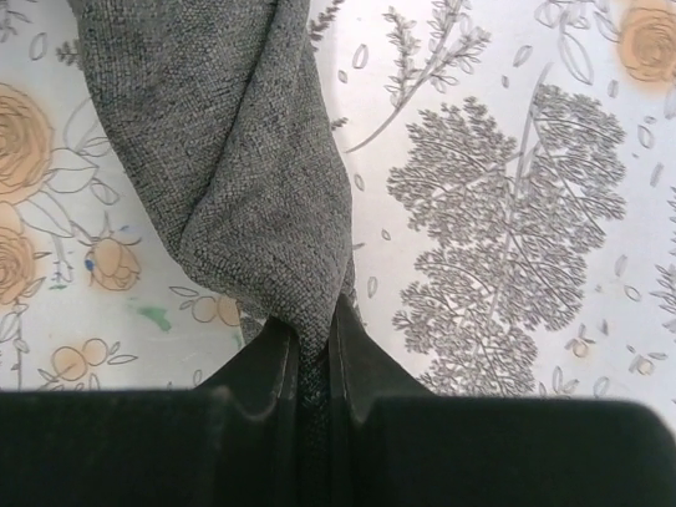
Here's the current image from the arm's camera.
| the spot at pixel (25, 153) depth (from camera) | 16.1cm. |
| camera-to-spot at pixel (40, 318) distance | 16.7cm. |
| the spot at pixel (162, 192)/the spot at pixel (508, 263) farther from lens | The spot at pixel (508, 263). |
| spatial distance the spot at pixel (508, 263) to the spot at pixel (412, 279) | 3.7cm. |
| the spot at pixel (412, 279) range from camera | 18.1cm. |
| depth at the spot at pixel (469, 366) | 18.7cm. |
| distance camera to the spot at pixel (52, 148) | 16.2cm. |
